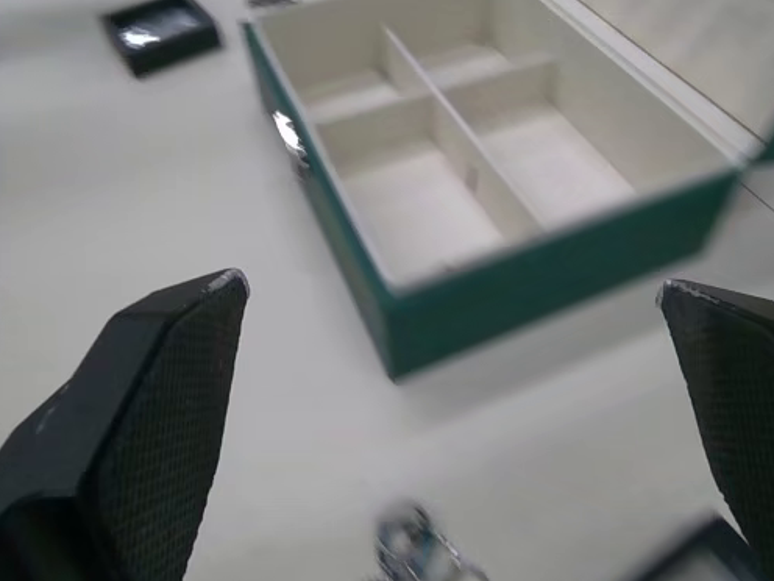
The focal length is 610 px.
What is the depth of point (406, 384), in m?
0.256
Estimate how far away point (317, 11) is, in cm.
35.7
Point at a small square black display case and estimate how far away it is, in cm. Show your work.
Position in the image: (169, 28)
Opposite edges: (116, 48), (208, 14)
Size in pixels = √((208 - 116)² + (48 - 14)²) = 98 px
True size ≈ 6.8 cm
Distance = focal length × true size / size in pixels = 610 × 6.8 / 98 = 42.3 cm
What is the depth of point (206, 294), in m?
0.084
